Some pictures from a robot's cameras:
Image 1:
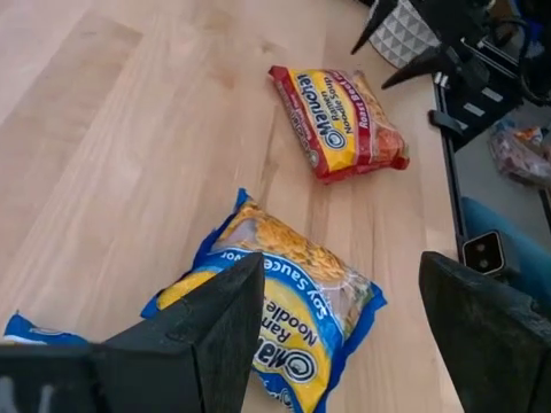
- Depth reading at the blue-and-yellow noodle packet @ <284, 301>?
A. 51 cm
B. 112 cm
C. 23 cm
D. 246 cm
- C
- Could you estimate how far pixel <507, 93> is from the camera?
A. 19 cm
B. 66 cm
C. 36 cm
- B
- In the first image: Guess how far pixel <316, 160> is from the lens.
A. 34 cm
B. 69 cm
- A
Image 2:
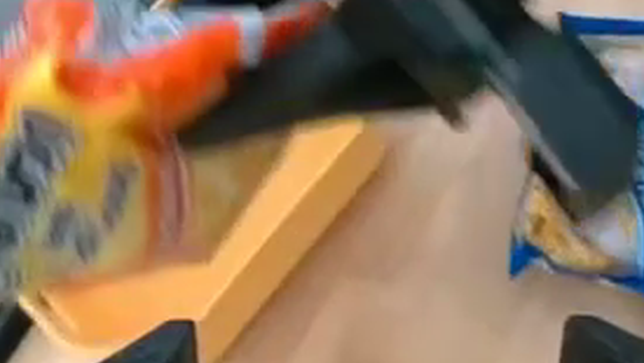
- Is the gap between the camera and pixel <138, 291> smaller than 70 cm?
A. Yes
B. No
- A
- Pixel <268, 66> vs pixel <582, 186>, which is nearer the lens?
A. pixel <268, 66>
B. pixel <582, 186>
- B
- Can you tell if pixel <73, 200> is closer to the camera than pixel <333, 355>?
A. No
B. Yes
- B
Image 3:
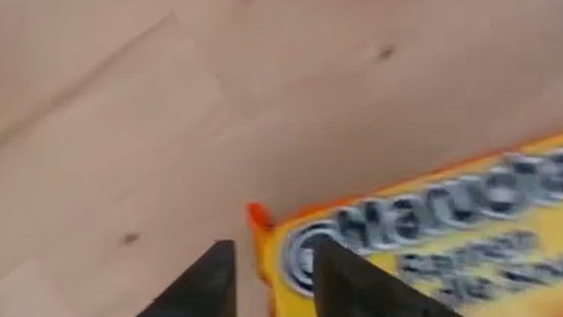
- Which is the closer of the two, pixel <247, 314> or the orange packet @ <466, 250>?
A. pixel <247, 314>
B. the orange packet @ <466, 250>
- B
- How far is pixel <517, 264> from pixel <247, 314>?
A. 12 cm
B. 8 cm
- B
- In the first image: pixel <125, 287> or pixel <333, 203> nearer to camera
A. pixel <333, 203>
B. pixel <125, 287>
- B
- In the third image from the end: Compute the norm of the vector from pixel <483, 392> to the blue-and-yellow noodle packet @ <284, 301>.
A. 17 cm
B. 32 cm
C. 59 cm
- A
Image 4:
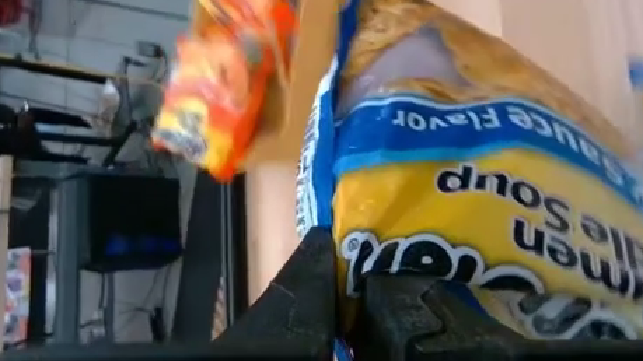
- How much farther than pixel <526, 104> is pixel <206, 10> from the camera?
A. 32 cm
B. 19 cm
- A
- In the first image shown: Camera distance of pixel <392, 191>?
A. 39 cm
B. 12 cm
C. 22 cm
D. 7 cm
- A
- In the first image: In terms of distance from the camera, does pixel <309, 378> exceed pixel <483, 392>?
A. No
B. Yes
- B
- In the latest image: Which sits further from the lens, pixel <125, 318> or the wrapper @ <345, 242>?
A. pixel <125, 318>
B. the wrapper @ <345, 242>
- A
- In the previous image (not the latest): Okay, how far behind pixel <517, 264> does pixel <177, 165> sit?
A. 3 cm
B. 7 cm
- A
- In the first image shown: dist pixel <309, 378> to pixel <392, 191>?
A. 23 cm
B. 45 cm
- A
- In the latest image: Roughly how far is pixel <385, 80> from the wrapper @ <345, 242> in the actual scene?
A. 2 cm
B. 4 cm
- B
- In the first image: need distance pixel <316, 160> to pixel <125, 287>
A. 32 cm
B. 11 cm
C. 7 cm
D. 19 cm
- D
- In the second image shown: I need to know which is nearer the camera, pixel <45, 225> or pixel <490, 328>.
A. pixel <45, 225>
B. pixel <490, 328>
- A
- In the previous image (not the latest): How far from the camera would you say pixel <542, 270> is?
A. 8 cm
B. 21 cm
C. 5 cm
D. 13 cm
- D
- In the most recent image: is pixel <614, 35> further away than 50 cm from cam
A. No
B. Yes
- A
